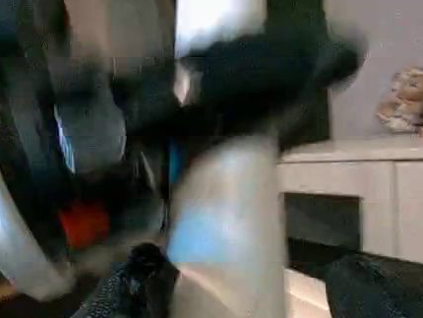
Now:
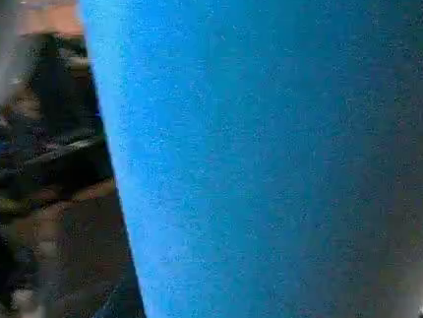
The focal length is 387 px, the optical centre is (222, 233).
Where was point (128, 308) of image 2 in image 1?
on the gripper
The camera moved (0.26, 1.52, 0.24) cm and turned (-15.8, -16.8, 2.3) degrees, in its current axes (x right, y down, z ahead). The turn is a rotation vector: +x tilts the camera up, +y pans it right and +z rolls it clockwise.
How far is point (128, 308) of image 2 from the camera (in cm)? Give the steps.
In image 1: it moves with the camera, so can't triangulate
Depth ≈ 7.7 cm
